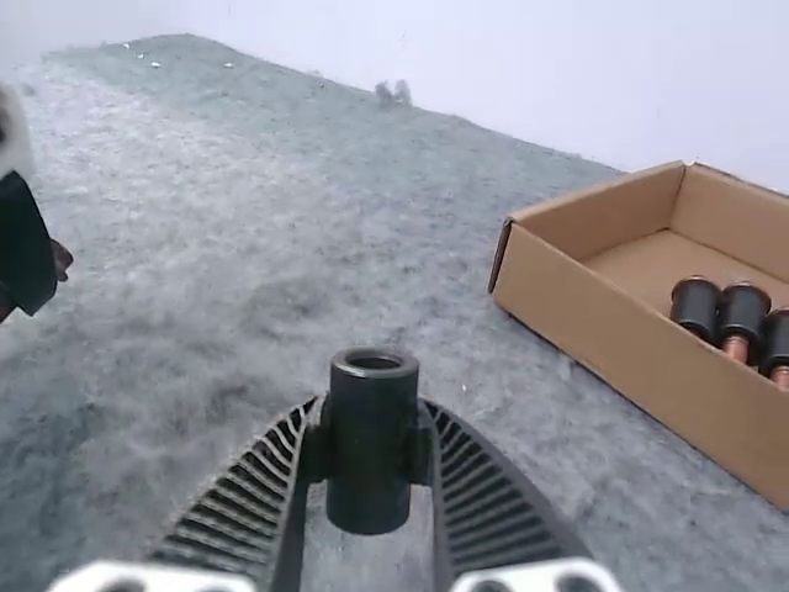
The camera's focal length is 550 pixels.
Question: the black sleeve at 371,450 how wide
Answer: 2.0 cm

